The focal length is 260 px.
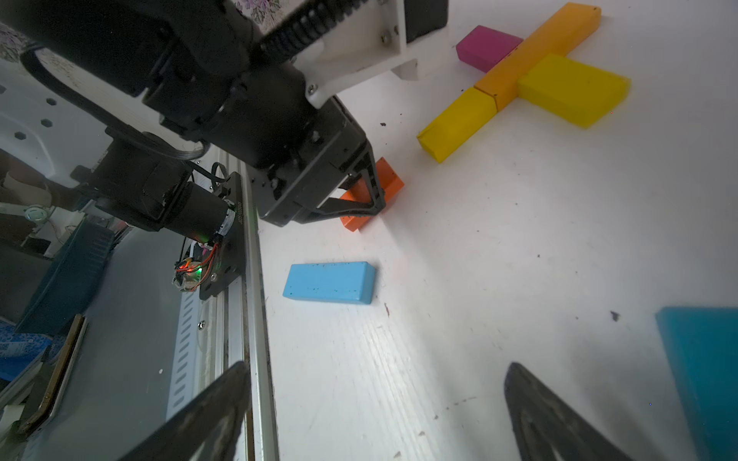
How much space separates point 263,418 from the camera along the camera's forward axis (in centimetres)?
20.4

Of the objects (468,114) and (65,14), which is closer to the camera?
(65,14)

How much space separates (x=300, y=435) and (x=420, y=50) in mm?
242

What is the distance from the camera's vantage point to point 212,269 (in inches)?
12.43

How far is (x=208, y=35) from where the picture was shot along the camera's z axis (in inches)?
3.74

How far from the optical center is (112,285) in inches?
20.69

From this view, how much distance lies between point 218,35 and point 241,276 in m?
0.26

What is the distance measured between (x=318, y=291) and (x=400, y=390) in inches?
3.68

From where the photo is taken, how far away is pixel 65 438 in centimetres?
35.8

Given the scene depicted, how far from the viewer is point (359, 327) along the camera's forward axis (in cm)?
19.4

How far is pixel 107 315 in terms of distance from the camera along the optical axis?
1.549 ft

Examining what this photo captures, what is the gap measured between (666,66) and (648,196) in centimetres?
8.9

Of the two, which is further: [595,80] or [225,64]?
[595,80]

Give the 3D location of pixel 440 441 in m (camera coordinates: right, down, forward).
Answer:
(0.038, 0.107, 0.139)

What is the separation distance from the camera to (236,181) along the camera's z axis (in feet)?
1.31

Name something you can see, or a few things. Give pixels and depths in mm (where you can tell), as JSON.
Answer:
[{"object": "teal block", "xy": [698, 379]}, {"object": "light blue block", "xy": [329, 282], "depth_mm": 213}]

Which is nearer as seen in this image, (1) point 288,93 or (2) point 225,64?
(2) point 225,64

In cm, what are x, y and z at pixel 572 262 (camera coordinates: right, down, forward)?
(11.1, 1.7, 14.2)
